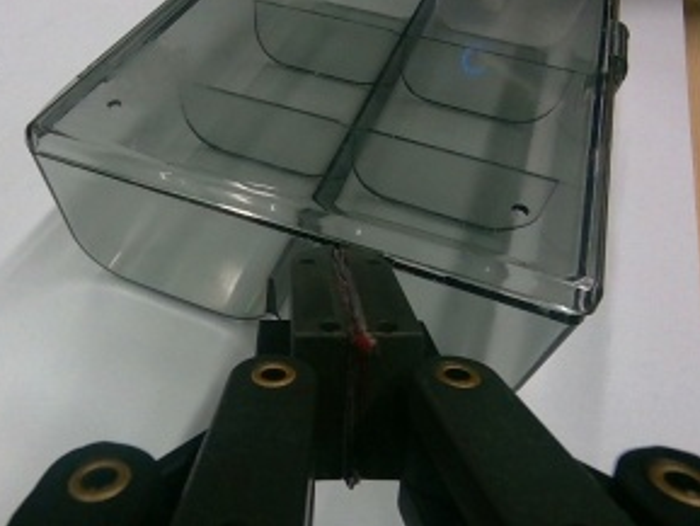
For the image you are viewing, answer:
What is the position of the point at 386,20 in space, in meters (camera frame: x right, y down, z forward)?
(0.016, -0.112, 0.249)

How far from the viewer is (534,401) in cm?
13.9

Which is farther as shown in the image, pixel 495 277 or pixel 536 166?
pixel 536 166

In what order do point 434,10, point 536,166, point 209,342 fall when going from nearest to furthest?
point 209,342, point 536,166, point 434,10

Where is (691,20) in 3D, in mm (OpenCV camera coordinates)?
(186, -133, 316)

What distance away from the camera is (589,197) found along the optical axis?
0.397 ft

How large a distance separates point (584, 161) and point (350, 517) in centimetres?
9.8

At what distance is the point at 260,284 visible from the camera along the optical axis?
12.4 centimetres

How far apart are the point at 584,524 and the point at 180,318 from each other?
0.368 feet

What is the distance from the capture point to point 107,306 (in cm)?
13.9

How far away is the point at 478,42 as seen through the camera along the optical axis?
0.798 feet

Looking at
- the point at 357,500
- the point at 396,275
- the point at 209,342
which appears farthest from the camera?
the point at 209,342

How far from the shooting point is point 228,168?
17.5 centimetres

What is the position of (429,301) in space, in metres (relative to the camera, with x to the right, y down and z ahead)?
(0.015, 0.008, 0.106)

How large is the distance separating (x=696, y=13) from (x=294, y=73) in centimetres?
24.9

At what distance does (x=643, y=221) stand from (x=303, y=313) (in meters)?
0.15

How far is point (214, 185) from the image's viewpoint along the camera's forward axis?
108mm

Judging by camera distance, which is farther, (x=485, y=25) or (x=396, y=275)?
(x=485, y=25)

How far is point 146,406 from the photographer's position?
0.405 feet

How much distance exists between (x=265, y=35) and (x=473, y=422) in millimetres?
193

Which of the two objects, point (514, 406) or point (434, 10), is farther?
point (434, 10)

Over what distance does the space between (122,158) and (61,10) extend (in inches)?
7.07

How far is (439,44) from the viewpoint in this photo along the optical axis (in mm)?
238
